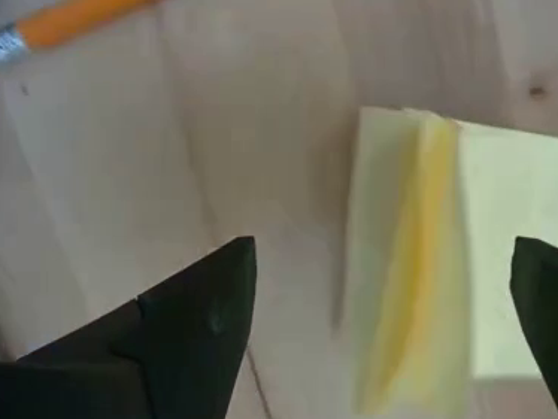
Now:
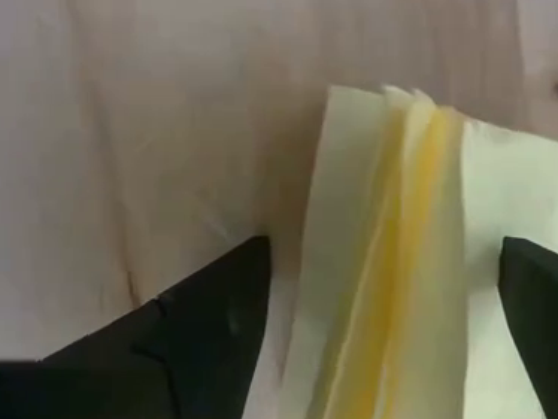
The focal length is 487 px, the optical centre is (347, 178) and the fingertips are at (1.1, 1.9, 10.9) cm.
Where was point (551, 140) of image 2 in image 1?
[529, 133]
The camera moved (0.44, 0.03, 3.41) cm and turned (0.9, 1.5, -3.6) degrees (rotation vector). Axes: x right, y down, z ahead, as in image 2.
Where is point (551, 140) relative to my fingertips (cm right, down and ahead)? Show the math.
Same point in image 1: (529, 133)
Lens distortion: small
Without the rotation = (529, 133) rotated by (-0.9, -1.5, 3.6) degrees = (517, 152)
Parallax in x = 517 - 551 = -34 px
Pixels from centre = 517 - 347 = 170 px
Depth = (focal length * move right - pixels from centre * move ahead) / parallax = (487 * 0.44 - 170 * 3.41) / (-34) = (214.28 - 579.7) / (-34) = -365.42 / (-34) = 10.7 cm
Right of the camera = (x - centre x) * depth / focal length = (551 - 347) * 10.7 / 487 = 4.5 cm
Down from the camera = (y - centre y) * depth / focal length = (140 - 178) * 10.7 / 487 = -0.8 cm
Offset = (right, down, depth) - fingertips = (4.5, -0.8, 10.7) - (1.1, 1.9, 10.9) = (3.4, -2.7, -0.2) cm
Between the fingers? no
